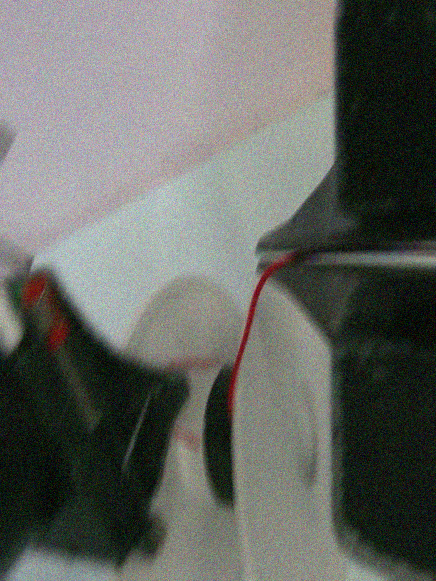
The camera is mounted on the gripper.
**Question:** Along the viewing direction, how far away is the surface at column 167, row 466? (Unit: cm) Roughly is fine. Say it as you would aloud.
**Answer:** twenty-one centimetres

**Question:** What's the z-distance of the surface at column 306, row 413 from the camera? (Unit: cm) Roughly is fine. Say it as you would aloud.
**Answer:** twenty-two centimetres

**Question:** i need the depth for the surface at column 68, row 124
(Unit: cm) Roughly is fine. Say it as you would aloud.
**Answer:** sixty-one centimetres

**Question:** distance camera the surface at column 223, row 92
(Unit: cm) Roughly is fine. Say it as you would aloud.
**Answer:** sixty-one centimetres

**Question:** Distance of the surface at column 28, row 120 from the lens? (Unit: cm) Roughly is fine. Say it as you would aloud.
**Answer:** sixty centimetres

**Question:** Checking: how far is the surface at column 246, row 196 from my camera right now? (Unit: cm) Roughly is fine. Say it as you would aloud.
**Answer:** fifty-seven centimetres

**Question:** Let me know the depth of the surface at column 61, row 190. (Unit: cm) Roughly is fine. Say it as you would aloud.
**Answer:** seventy centimetres

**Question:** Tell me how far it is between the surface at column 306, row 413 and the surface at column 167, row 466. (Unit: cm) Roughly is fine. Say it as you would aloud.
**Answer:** eight centimetres

